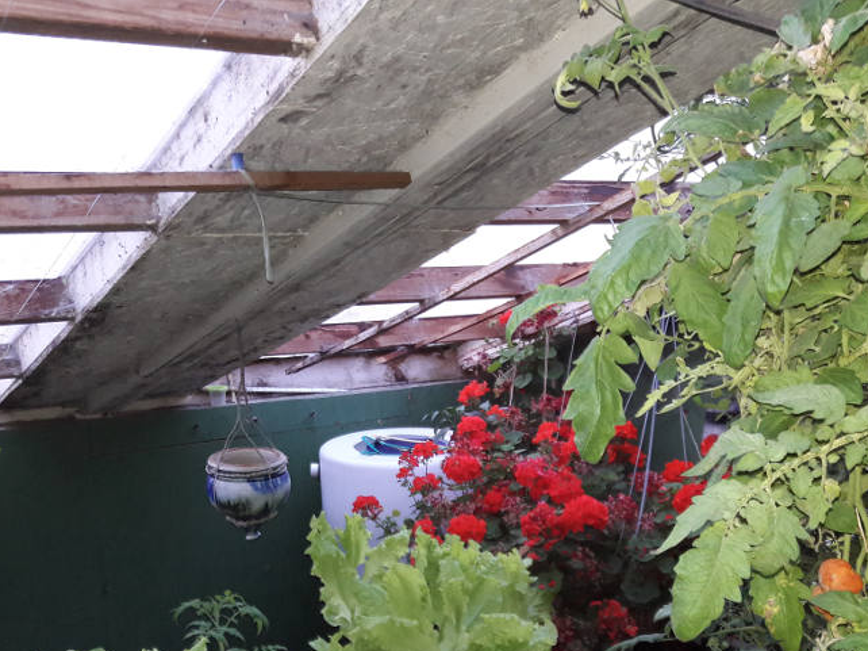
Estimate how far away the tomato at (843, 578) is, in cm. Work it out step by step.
Endpoints: (817, 581), (863, 581)
Actual span ≈ 5.4 cm
Apparent span = 863 - 817 = 46 px
Focal length ≈ 980 px
Depth = focal length × actual span / apparent span = 980 × 5.4 / 46 = 115.0 cm
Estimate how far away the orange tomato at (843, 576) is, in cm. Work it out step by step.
Endpoints: (817, 581), (863, 581)
Actual span ≈ 5.4 cm
Apparent span = 863 - 817 = 46 px
Depth = focal length × actual span / apparent span = 980 × 5.4 / 46 = 115.0 cm
